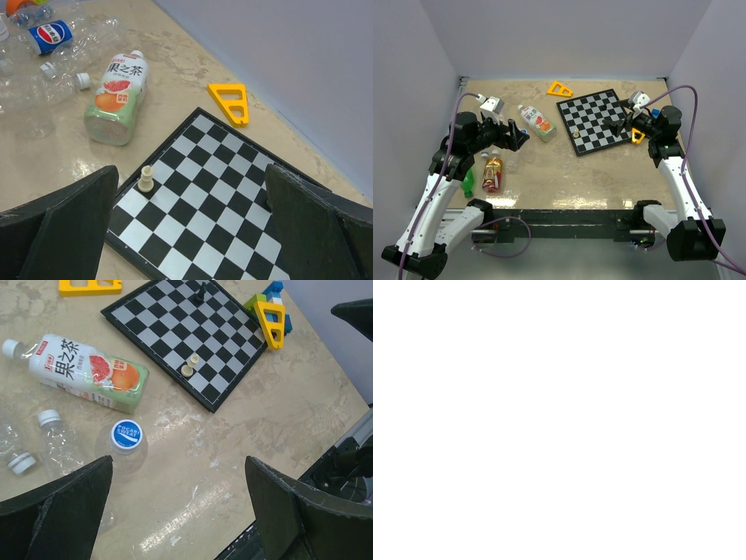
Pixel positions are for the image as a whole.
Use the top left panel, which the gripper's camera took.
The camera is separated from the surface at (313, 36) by 501 mm.
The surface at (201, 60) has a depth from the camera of 682 mm.
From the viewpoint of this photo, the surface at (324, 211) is 82 mm away.
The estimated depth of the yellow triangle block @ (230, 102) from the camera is 586 mm.
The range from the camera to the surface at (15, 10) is 592 mm.
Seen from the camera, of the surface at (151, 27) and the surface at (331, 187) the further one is the surface at (151, 27).
